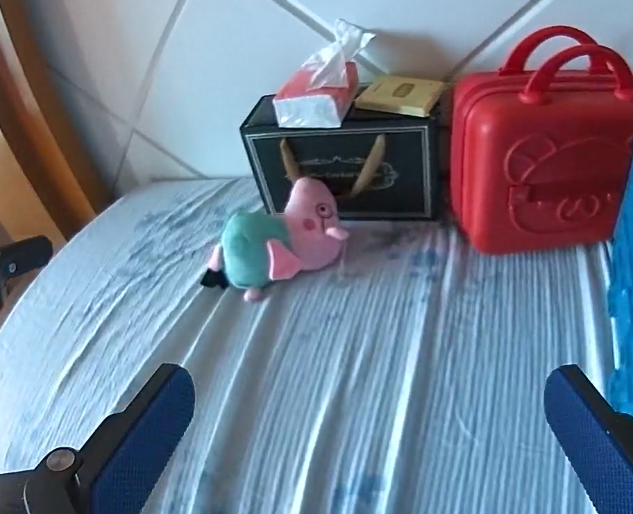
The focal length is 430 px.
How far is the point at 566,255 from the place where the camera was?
21.20 inches

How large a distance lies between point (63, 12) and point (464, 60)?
0.770 metres

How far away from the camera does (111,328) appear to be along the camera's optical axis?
625mm

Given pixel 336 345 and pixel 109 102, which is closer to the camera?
pixel 336 345

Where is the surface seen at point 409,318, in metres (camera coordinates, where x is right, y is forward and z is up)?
(0.118, 0.533, -0.079)

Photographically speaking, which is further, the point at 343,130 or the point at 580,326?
the point at 343,130

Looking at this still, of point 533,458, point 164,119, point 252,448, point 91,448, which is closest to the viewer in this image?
point 91,448

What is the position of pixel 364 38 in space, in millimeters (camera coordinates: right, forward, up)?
(61, 550, 310)

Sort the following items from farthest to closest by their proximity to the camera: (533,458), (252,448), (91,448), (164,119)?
(164,119), (252,448), (533,458), (91,448)

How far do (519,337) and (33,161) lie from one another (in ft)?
3.325

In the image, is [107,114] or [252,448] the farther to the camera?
[107,114]

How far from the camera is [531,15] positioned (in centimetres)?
47.5

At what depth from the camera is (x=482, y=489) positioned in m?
0.365

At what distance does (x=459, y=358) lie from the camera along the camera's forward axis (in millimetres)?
478

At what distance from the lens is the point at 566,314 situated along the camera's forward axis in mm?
477

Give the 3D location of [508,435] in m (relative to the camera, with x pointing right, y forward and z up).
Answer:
(0.200, 0.398, -0.194)

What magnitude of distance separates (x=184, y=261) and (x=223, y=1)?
1.410 ft

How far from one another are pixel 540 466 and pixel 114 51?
0.940m

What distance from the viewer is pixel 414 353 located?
496 millimetres

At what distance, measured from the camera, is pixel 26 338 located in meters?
0.649

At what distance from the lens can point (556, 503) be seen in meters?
0.330

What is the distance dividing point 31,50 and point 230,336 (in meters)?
0.699

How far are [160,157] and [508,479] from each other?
2.814ft
